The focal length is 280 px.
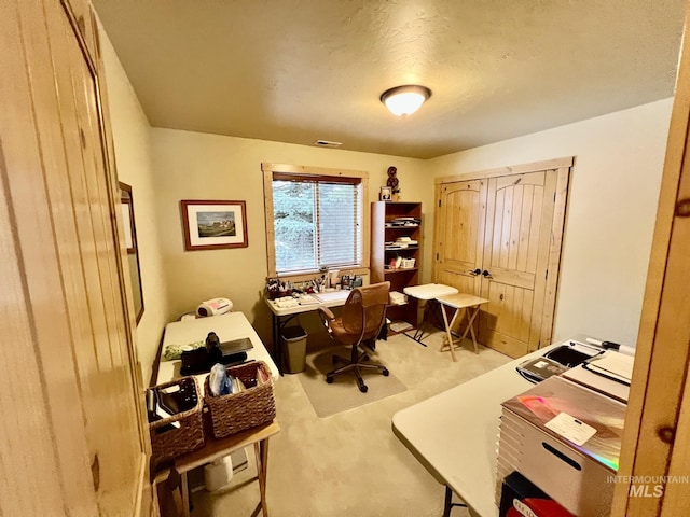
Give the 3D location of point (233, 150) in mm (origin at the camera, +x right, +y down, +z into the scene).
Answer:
(-1128, -1096, 2809)

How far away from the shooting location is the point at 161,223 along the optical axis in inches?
100

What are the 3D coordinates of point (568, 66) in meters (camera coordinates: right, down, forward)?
(1.24, -1.06, 1.54)

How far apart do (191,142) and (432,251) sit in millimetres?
3251

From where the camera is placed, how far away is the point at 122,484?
495mm

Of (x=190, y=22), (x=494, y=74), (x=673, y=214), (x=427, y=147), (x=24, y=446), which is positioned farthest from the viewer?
(x=427, y=147)

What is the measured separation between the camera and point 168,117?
88.6 inches

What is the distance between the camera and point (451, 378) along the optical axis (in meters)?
2.76

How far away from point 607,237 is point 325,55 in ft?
8.68

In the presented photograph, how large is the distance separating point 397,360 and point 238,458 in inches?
71.4

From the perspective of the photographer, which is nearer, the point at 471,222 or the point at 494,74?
the point at 494,74

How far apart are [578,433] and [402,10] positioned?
1.53 meters

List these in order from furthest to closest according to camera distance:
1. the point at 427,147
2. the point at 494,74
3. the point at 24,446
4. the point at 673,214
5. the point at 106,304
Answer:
the point at 427,147 > the point at 494,74 > the point at 106,304 > the point at 673,214 > the point at 24,446

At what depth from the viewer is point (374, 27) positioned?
1228 mm

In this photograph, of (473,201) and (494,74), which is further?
(473,201)

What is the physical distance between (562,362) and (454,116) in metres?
1.94

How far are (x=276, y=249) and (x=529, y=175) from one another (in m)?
2.82

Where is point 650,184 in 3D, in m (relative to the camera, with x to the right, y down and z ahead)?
(2.31, -0.56, 2.10)

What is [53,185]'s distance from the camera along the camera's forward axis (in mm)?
348

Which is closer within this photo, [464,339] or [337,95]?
[337,95]

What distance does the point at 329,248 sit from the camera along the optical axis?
11.8ft

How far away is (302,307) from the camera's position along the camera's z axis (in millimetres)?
2795

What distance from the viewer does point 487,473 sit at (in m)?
0.90
